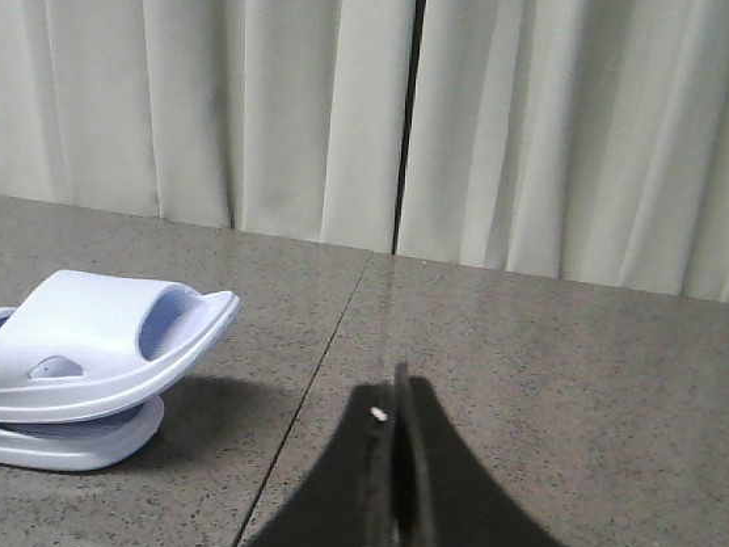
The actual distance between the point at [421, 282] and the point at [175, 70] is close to thirty-six centimetres.
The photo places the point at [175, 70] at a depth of seventy-one centimetres.
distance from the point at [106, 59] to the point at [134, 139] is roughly nine centimetres
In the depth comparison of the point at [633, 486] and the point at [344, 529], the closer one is the point at [344, 529].
